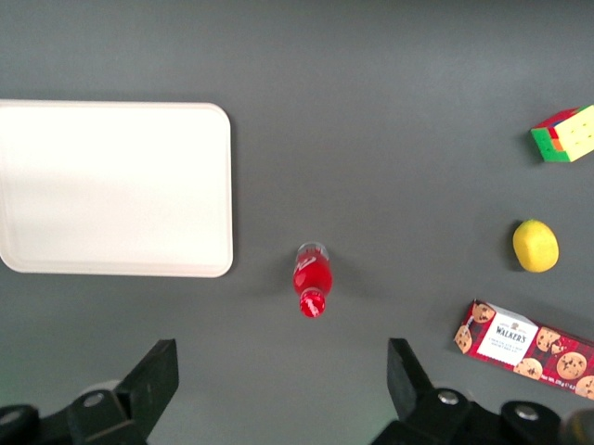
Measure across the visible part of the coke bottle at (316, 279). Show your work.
True size ≈ 4.9 cm
Opposite edges: (293, 279), (331, 279)
Size in the image = 331 − 293 = 38 px
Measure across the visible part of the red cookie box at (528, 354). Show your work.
True size ≈ 8.9 cm
Opposite edges: (521, 375), (540, 324)
Size in the image = √((540 − 521)² + (375 − 324)²) = 54 px
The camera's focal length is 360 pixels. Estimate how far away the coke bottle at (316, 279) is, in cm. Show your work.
Depth = focal length × true size ÷ size in the image = 360 × 4.9 ÷ 38 = 46.4 cm
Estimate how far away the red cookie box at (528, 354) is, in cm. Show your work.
Depth = focal length × true size ÷ size in the image = 360 × 8.9 ÷ 54 = 59.3 cm
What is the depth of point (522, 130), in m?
0.54
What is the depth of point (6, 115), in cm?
53.8
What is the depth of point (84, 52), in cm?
52.2
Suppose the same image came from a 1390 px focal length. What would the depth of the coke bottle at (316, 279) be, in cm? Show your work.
Depth = focal length × true size ÷ size in the image = 1390 × 4.9 ÷ 38 = 179.2 cm
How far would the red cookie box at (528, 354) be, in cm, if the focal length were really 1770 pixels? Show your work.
Depth = focal length × true size ÷ size in the image = 1770 × 8.9 ÷ 54 = 291.7 cm
